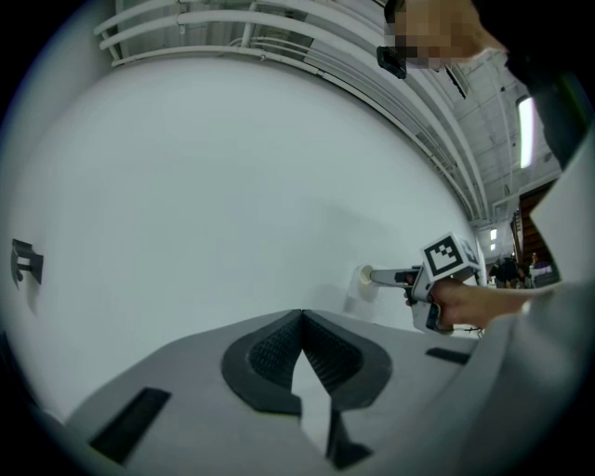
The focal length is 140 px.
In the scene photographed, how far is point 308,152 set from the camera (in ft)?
1.415

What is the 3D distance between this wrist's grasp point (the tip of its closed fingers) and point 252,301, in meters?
0.197

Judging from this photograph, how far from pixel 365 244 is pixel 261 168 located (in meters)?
0.379

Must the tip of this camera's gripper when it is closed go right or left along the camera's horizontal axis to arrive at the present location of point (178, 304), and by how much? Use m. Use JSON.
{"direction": "left", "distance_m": 0.237}

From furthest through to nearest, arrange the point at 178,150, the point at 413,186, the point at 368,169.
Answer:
1. the point at 413,186
2. the point at 368,169
3. the point at 178,150

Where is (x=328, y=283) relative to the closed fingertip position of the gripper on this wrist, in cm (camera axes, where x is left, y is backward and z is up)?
(-6.8, -22.3, -5.9)

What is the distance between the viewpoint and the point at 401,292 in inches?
16.76

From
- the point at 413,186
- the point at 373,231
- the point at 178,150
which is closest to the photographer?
the point at 178,150

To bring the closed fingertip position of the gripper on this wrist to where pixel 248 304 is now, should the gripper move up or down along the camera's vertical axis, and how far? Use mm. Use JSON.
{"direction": "down", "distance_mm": 81}

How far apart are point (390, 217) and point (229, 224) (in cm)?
57.9

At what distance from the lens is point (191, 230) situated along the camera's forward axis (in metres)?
0.252

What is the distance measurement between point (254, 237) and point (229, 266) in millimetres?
80

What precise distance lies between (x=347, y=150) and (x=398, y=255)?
48.0cm

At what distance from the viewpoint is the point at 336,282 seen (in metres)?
0.342

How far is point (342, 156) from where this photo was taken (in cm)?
49.8

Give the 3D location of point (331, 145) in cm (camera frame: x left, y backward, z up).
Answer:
(-13.4, -49.3, 36.8)

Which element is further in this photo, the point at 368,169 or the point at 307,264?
the point at 368,169

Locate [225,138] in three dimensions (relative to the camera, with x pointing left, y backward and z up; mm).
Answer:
(211, -334, 289)

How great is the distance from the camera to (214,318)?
0.744ft

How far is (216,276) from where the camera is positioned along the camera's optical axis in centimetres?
25.0

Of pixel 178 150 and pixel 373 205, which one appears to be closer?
pixel 178 150

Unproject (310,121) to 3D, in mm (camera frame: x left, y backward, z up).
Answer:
(-52, -497, 497)

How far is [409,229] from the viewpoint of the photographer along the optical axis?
55.7 centimetres

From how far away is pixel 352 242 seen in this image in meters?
0.395

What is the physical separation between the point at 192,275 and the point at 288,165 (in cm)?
37.2

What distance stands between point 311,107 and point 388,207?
0.604 metres

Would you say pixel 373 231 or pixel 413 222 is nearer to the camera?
pixel 373 231
